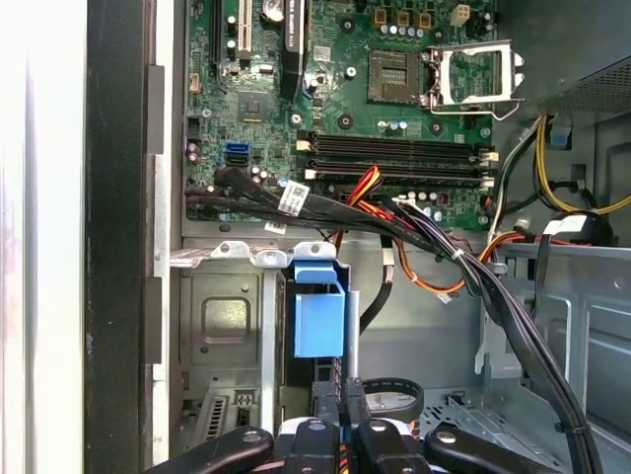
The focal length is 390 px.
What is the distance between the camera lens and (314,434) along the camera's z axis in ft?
0.35

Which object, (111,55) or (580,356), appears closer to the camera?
(111,55)

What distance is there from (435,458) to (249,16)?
0.29 metres

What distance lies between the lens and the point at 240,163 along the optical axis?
0.29 m

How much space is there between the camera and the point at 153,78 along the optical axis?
13.8cm

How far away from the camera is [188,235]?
295 mm

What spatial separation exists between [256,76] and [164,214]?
188mm

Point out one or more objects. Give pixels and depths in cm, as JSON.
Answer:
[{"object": "cage", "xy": [228, 316], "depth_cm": 30.7}]

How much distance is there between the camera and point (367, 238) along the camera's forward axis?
321 millimetres

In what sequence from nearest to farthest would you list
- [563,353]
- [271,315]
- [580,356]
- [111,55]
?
[111,55] < [271,315] < [580,356] < [563,353]

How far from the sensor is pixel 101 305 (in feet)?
0.43

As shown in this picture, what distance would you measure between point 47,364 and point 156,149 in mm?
246

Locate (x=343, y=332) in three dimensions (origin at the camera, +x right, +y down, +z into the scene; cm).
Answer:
(1.3, 4.0, 17.4)

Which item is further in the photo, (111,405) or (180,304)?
(180,304)

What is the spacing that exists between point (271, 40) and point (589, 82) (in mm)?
218

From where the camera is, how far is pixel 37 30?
0.28 meters

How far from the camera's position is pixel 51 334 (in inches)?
11.52

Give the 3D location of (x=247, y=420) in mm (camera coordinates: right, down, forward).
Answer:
(-45, 122, 265)
